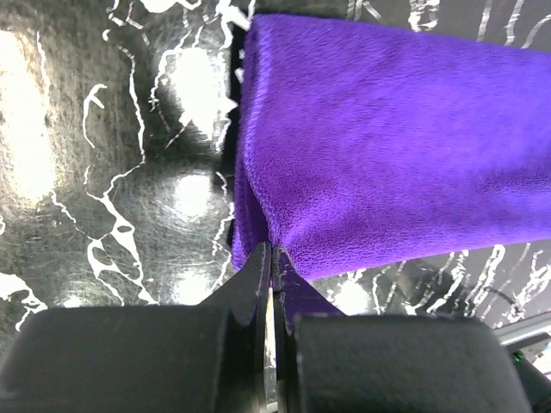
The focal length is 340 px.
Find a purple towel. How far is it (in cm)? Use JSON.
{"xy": [394, 144], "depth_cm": 20.0}
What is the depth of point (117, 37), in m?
0.13
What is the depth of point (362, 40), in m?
0.17
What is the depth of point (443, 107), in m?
0.20
